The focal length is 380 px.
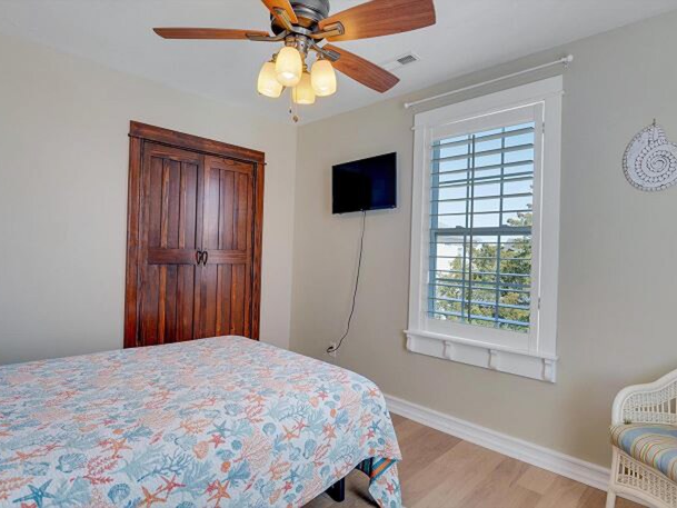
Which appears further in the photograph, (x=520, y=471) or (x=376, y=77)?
(x=520, y=471)

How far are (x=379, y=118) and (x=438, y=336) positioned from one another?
6.06ft

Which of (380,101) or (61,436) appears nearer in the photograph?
(61,436)

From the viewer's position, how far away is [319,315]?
3.64 meters

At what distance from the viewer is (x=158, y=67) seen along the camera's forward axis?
2.72 m

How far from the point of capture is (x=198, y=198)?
10.5 ft

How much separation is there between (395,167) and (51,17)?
235 cm

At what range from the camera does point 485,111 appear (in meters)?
2.52

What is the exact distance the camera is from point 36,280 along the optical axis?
2434 mm

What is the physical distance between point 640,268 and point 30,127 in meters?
3.70

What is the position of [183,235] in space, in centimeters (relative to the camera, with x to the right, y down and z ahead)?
(-128, -16, 311)

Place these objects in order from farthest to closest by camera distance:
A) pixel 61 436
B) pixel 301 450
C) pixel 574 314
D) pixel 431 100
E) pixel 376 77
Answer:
1. pixel 431 100
2. pixel 574 314
3. pixel 376 77
4. pixel 301 450
5. pixel 61 436

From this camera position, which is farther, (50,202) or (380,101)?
(380,101)

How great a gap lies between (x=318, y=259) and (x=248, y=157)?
1.17 m

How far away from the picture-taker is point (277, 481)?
4.42 feet

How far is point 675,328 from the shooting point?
187cm

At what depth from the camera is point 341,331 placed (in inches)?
135

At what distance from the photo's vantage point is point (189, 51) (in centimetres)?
250

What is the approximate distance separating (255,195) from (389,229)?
136 centimetres

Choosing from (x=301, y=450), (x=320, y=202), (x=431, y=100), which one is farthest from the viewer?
(x=320, y=202)

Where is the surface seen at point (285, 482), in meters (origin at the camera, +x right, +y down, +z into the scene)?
(-0.19, 0.84, 1.37)

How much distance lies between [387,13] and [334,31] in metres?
0.23

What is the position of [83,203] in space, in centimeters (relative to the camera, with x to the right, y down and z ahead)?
(-177, -35, 262)
